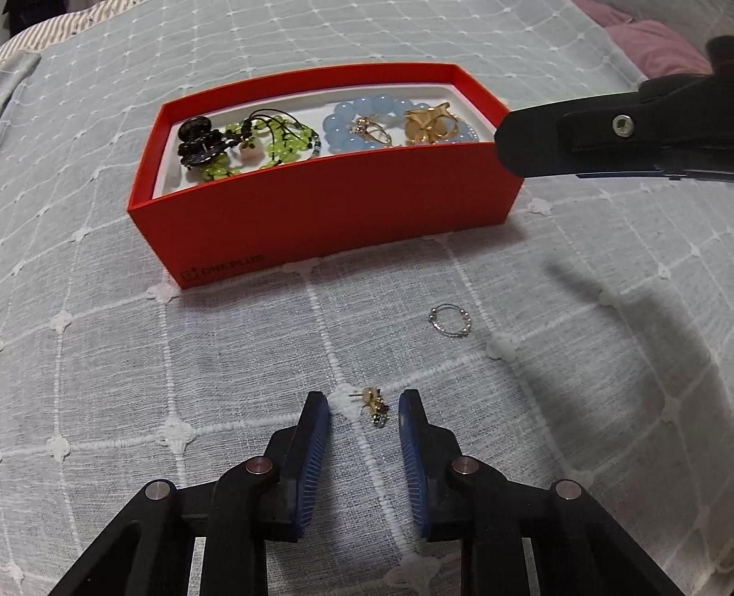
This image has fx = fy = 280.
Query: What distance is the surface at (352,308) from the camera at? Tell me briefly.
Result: Approximately 5.7 in.
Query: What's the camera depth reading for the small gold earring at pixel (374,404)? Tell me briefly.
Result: 4.8 in.
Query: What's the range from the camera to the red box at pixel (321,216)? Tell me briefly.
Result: That's 5.3 in.
